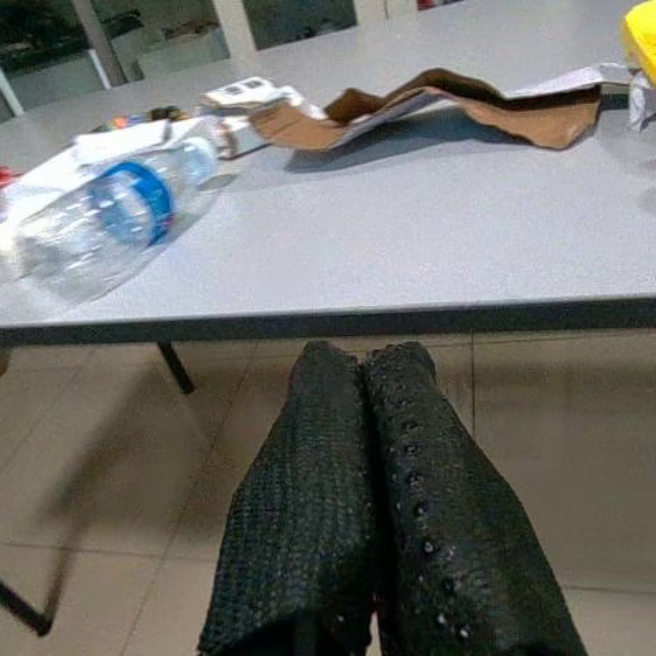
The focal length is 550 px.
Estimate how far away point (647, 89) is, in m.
0.29
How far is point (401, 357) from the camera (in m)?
0.09
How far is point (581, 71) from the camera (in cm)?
35.2
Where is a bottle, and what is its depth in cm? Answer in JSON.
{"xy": [88, 242], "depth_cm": 31.3}
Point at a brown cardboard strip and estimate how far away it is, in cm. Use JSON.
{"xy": [552, 119], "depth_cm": 33.2}
